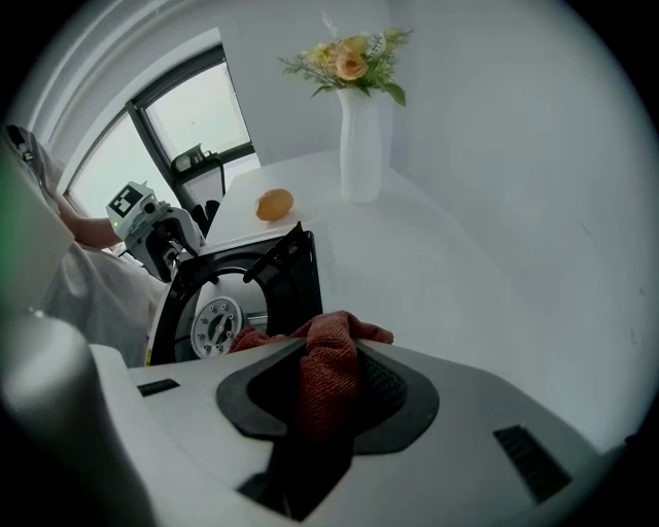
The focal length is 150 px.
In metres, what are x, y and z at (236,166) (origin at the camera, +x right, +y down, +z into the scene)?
(-0.800, -0.842, 1.110)

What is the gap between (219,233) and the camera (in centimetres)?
36.5

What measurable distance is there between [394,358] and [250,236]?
0.213 meters

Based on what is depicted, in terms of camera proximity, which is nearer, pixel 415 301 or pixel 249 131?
pixel 415 301

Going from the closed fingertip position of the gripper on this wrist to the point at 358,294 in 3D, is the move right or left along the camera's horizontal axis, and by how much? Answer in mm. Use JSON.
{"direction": "right", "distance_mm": 53}

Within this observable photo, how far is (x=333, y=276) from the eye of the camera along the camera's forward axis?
15.3cm

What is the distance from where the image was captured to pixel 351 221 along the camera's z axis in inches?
12.70

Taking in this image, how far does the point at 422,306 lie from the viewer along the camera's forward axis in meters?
0.202

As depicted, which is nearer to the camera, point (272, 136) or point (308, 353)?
point (308, 353)

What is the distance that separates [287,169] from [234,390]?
0.667m

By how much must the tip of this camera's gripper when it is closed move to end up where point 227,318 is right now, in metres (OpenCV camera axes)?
(-0.098, 0.005, 0.033)

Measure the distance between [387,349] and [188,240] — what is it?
277 mm

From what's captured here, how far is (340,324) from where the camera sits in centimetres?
10.2

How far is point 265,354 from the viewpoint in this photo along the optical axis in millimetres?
78

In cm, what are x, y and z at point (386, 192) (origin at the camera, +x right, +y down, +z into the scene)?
(15.6, -18.6, 37.8)

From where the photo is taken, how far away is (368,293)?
22.5 cm

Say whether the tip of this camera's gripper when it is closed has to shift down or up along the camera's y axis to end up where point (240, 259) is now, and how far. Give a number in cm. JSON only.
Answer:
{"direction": "up", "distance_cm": 5.6}

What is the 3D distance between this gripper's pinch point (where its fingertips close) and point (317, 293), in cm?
4.4

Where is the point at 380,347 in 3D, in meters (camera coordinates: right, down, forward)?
(0.033, 0.054, 0.089)

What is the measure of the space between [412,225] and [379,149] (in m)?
0.176

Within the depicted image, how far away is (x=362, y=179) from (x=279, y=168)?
433 mm

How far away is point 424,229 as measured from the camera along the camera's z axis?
11.39 inches

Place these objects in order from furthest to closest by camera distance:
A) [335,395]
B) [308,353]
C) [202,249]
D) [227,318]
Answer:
[202,249] > [227,318] > [308,353] > [335,395]

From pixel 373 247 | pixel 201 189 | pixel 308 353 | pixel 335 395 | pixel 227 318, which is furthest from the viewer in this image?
pixel 201 189

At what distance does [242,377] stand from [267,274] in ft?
0.383

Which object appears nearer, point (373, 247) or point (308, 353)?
point (308, 353)

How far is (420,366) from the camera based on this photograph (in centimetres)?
6.0
